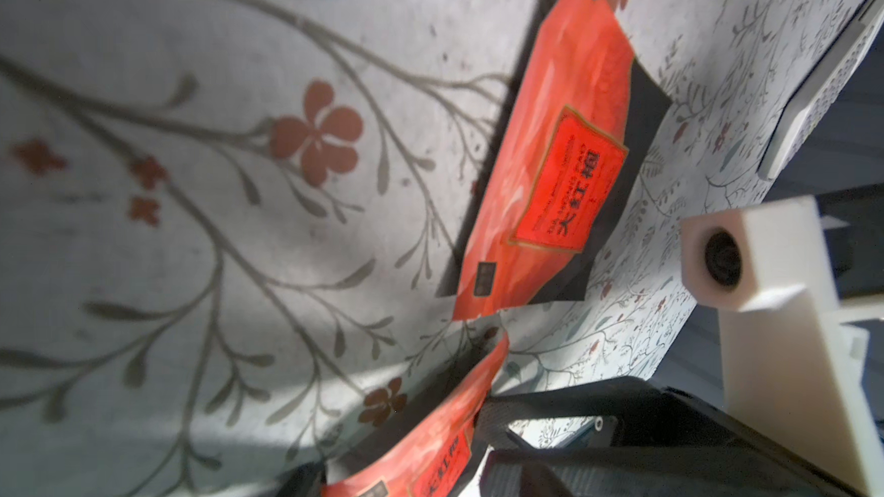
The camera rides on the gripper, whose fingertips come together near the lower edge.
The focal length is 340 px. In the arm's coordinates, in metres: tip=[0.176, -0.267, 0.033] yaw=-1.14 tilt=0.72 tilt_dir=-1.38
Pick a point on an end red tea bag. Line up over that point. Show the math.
End red tea bag: pixel (589, 108)
Going straight down, the gripper lands at: (378, 428)
Offset right in the image ≈ 0.075 m
Offset up in the image ≈ 0.079 m
Image right, in the arm's axes = (cos(yaw), sin(yaw)) = (cos(-1.14), sin(-1.14)) = (0.418, -0.909)
Image up, in the arm's axes = (-sin(yaw), cos(yaw)) = (0.909, 0.418)
Move = offset right × image right + offset up × image up = 0.075 × (0.418, -0.909) + 0.079 × (0.909, 0.418) = (0.103, -0.035) m
Goal = tip + move = (0.176, -0.267) + (0.103, -0.035) = (0.279, -0.302) m
Length of the move = √(0.103² + (-0.035)²) = 0.109 m
Already lined up (within 0.02 m)? 0.109 ≥ 0.02, so no
